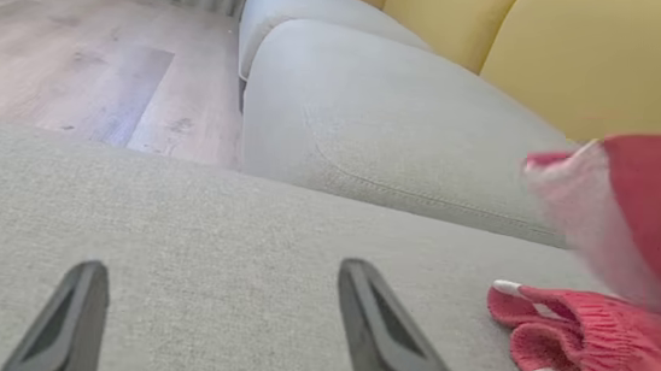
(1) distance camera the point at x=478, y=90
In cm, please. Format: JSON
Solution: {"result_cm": 125.6}
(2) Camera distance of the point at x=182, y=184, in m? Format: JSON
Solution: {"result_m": 0.394}
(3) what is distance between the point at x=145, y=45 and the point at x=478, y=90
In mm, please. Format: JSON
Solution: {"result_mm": 1496}
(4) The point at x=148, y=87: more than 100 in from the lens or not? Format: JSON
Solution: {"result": false}
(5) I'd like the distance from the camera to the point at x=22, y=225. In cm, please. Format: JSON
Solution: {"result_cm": 27.8}
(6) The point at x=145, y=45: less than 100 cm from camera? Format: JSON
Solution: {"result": false}
